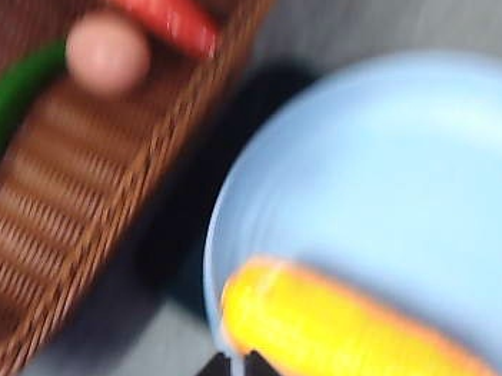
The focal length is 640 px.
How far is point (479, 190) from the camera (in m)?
0.330
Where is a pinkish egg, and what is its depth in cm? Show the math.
Pixel: (106, 49)
Endpoints: (76, 23), (137, 84)
Size in the image = sqrt((137 - 76)^2 + (84 - 23)^2) = 86 px
True size ≈ 5.2 cm
Depth = focal length * true size / size in the image = 640 * 5.2 / 86 = 38.7 cm
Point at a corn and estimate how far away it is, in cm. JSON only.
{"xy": [335, 342], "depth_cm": 28.1}
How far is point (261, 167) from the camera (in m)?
0.356
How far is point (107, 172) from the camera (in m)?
0.402
